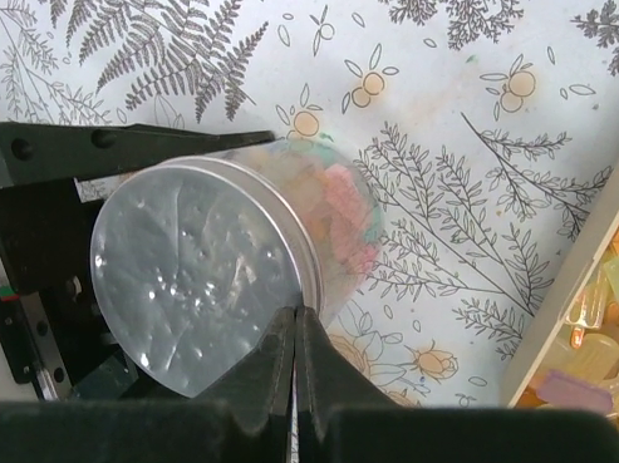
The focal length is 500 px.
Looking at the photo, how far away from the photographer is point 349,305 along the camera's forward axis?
0.833 feet

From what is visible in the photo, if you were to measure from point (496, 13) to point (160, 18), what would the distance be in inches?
6.33

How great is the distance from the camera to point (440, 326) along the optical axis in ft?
0.784

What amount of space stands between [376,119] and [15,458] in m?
0.212

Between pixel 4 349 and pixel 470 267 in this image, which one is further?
pixel 470 267

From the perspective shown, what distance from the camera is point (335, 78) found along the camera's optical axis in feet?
0.751

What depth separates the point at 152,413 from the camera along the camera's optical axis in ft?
0.112

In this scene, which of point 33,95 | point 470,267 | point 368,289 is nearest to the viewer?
point 470,267

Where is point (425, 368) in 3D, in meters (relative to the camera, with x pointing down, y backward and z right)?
(0.069, -0.247, 0.058)

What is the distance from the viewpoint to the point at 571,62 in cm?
19.5

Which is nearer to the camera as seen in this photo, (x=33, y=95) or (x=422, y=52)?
(x=422, y=52)

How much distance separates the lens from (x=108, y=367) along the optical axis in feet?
0.735

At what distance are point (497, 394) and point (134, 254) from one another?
182 mm

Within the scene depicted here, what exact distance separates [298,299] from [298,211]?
3.0 centimetres

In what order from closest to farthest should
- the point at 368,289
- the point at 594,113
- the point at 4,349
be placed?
the point at 4,349
the point at 594,113
the point at 368,289

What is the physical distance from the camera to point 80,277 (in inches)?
8.63

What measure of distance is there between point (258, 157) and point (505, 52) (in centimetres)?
10.8

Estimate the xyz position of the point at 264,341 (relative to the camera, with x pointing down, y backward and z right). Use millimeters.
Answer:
(25, -110, -10)

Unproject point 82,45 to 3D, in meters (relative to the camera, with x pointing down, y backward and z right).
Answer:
(-0.103, -0.274, -0.126)

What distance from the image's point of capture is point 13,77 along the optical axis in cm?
29.8

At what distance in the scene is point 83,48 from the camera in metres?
0.274

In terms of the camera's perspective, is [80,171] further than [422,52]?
No

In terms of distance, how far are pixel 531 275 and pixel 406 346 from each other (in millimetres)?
70
